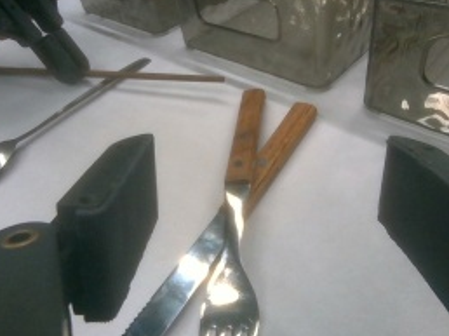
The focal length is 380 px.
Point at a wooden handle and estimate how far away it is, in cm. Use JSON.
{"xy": [279, 147], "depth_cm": 22.0}
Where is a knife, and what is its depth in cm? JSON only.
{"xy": [154, 321], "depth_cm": 15.3}
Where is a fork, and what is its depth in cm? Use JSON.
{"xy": [230, 315], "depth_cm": 15.6}
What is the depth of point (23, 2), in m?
0.30
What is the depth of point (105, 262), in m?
0.07
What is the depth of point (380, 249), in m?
0.17
